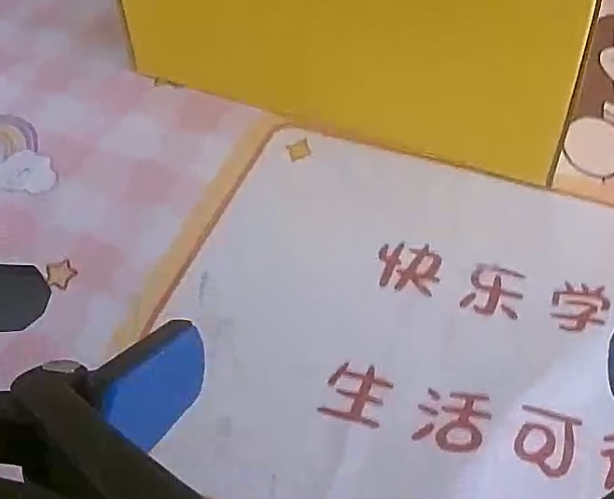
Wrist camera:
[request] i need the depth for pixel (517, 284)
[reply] About 0.288 m
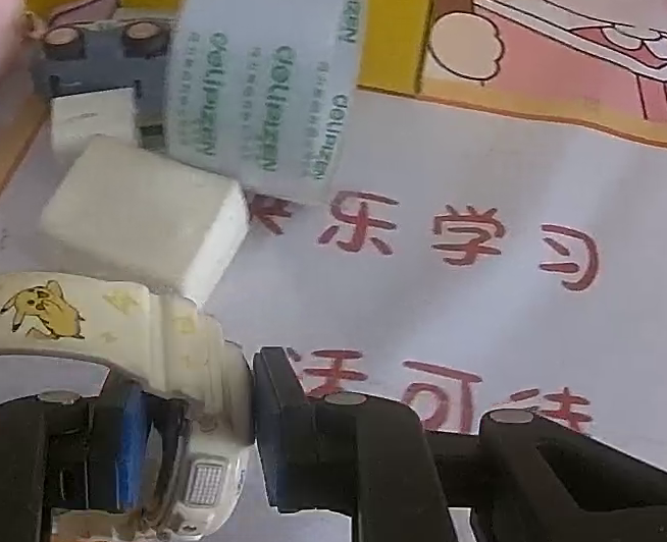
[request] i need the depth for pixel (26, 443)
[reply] About 0.083 m
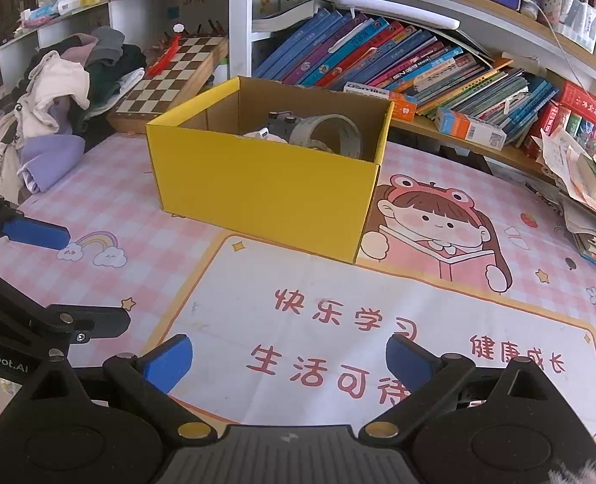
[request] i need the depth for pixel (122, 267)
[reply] About 0.303 m
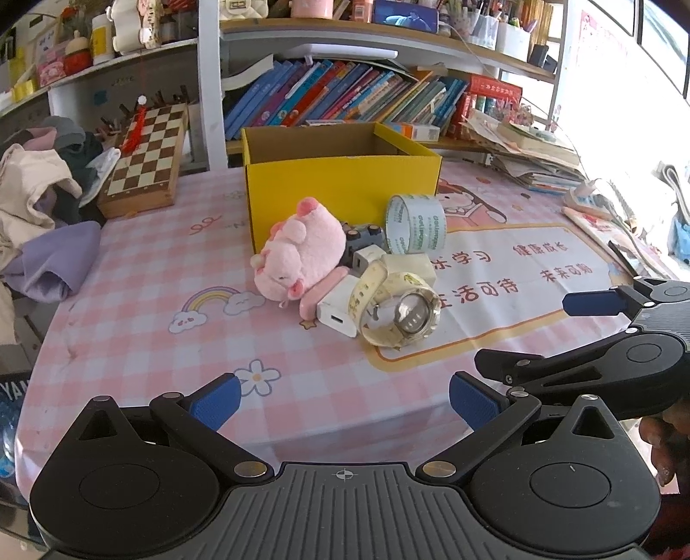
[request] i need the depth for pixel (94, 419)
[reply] About 0.069 m
